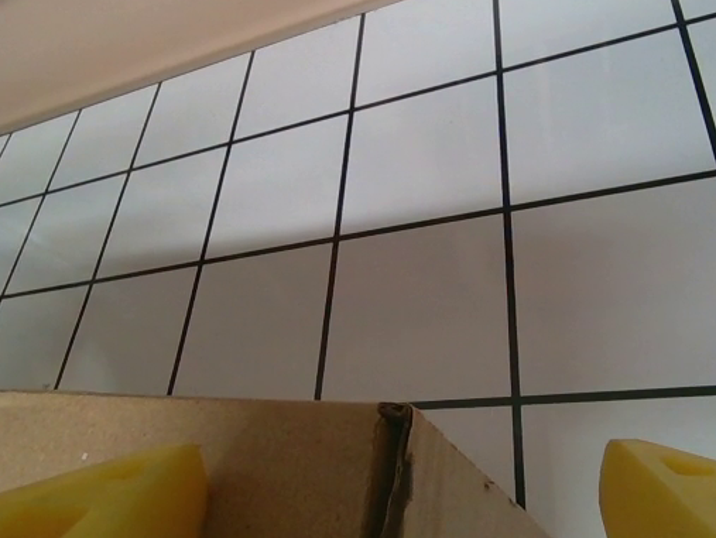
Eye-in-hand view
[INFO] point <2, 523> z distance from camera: 7 centimeters
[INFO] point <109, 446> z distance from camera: 11 centimeters
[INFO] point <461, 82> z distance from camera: 34 centimeters
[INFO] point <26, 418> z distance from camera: 12 centimeters
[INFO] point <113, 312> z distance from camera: 38 centimeters
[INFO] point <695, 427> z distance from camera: 20 centimeters
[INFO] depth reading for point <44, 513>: 7 centimeters
